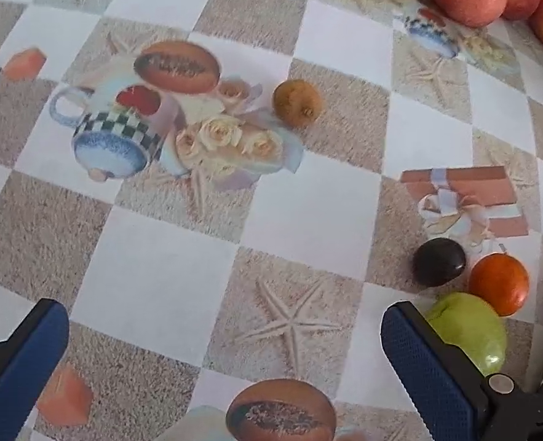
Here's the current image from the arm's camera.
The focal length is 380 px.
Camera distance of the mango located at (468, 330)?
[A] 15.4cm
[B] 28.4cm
A

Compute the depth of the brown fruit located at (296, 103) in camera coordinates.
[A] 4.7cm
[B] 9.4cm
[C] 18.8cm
C

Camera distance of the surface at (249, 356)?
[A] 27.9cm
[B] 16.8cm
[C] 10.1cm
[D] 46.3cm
B

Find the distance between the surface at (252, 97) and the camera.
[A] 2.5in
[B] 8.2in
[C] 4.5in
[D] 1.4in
B

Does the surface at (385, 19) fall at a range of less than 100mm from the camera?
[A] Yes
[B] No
B

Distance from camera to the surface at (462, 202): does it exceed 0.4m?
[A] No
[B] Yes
A

